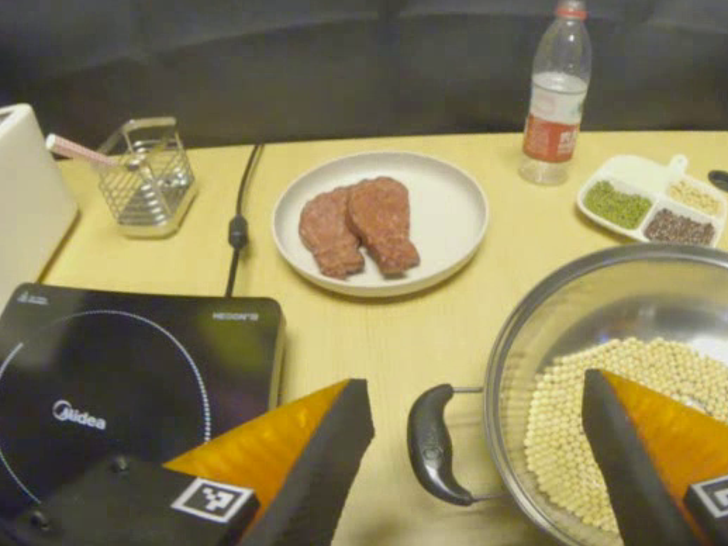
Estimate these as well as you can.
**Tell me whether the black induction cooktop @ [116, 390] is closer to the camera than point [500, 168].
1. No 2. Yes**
2. Yes

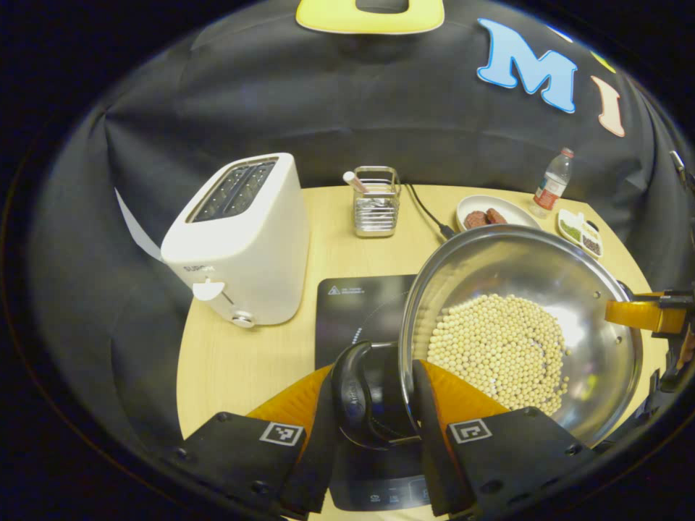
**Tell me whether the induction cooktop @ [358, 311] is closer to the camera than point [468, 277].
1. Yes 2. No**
2. No

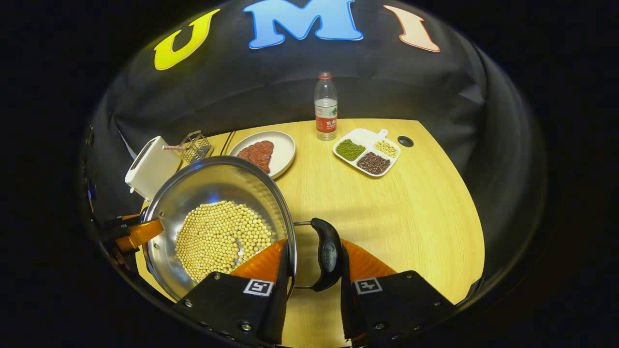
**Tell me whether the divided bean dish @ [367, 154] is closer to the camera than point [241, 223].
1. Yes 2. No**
2. No

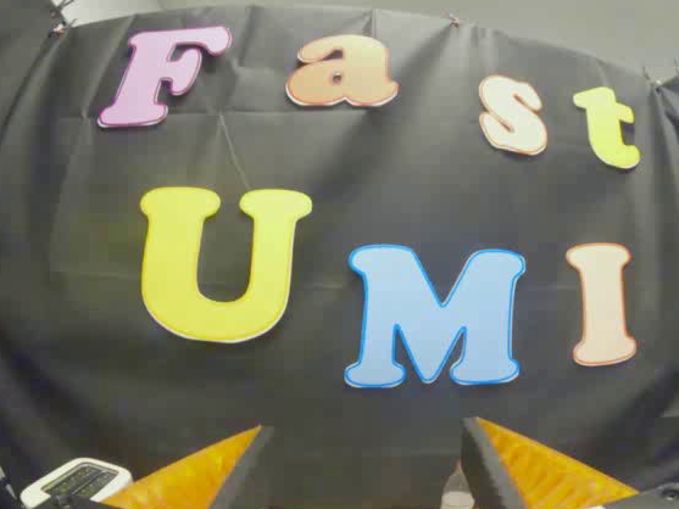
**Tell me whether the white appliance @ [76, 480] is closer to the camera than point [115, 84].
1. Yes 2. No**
1. Yes

